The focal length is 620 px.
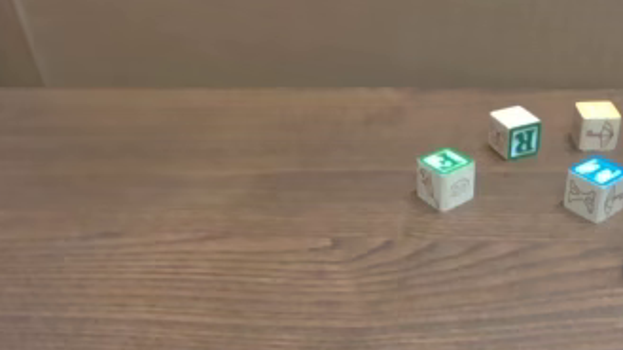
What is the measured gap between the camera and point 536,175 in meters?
0.45

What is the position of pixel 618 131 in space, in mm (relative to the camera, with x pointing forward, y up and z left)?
(491, 37, -260)

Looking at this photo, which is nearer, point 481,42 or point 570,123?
point 570,123

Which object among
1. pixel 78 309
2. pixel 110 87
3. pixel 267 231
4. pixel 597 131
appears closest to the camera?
pixel 78 309

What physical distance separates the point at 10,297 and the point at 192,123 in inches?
9.31

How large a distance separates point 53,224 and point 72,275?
7.0 cm

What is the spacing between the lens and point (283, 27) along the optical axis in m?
0.64

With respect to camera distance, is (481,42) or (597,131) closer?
(597,131)

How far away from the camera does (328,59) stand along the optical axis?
642mm

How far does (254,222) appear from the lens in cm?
43.4

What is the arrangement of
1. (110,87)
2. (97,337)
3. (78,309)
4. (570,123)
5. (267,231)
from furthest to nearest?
(110,87) → (570,123) → (267,231) → (78,309) → (97,337)

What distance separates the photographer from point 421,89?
1.981 feet

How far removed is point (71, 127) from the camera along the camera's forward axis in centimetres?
60.0

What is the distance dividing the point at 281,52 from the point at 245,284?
1.108 ft

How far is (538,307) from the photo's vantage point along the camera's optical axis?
0.33 m

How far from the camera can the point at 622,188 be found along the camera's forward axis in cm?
38.1

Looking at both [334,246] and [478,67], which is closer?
[334,246]

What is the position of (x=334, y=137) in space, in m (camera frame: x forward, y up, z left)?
(0.530, 0.032, -0.021)

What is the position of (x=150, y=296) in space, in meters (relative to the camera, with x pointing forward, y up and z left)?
(0.378, -0.072, 0.093)

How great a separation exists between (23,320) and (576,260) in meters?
0.33

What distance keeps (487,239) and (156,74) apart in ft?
1.50

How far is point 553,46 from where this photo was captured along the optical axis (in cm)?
56.9

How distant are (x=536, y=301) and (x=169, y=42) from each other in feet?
1.62
